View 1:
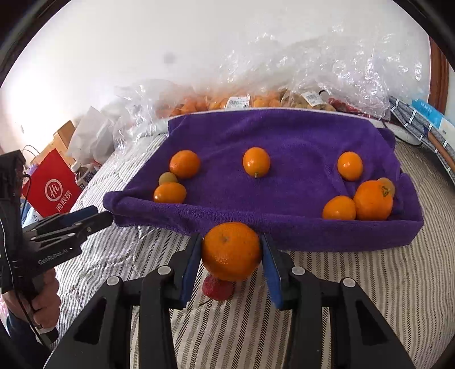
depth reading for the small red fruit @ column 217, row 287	118 millimeters
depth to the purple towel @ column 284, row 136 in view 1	250 millimeters
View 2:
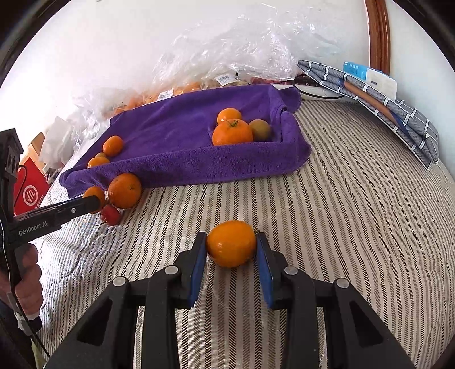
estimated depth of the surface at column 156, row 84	391 millimeters
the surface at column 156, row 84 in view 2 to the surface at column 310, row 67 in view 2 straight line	397 millimeters
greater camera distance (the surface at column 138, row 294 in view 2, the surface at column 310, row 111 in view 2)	the surface at column 310, row 111 in view 2
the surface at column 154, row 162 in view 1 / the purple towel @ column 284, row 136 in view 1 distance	195 millimeters
